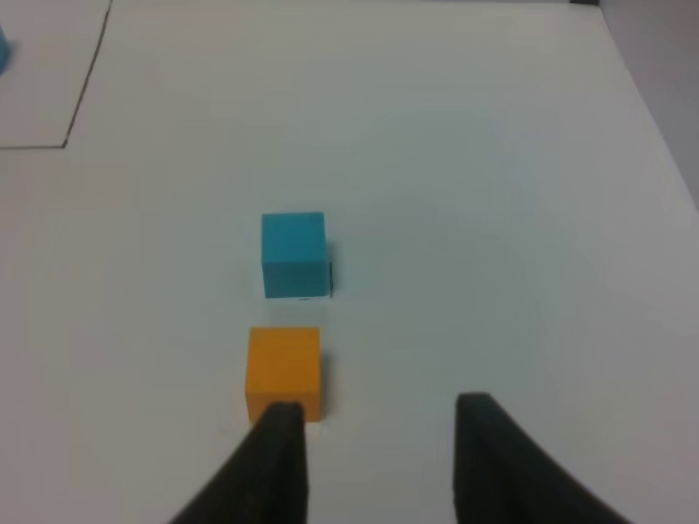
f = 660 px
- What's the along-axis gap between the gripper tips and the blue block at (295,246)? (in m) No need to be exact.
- 0.28 m in the pointing direction.
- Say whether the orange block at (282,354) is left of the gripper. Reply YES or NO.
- YES
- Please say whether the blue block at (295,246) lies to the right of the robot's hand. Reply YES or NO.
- NO
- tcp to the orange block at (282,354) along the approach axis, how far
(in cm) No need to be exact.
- Looks like 22 cm.
